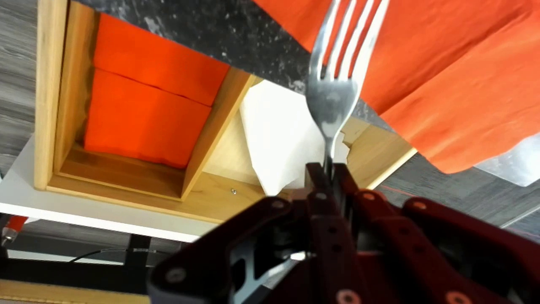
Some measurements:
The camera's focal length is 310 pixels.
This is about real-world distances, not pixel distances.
**Question:** Determine the distance from the point at [84, 129] to the point at [431, 23].
**Answer:** Roughly 38.7 centimetres.

**Question:** How far from the camera would you say the point at [415, 210] is?
**Answer:** Roughly 11.8 centimetres.

**Question:** Does the camera see the point at [431, 23] from a shorter distance than the point at [6, 29]?
**Answer:** Yes.

**Question:** distance the point at [415, 210] and the point at [473, 191]
**Answer:** Roughly 225.3 centimetres.

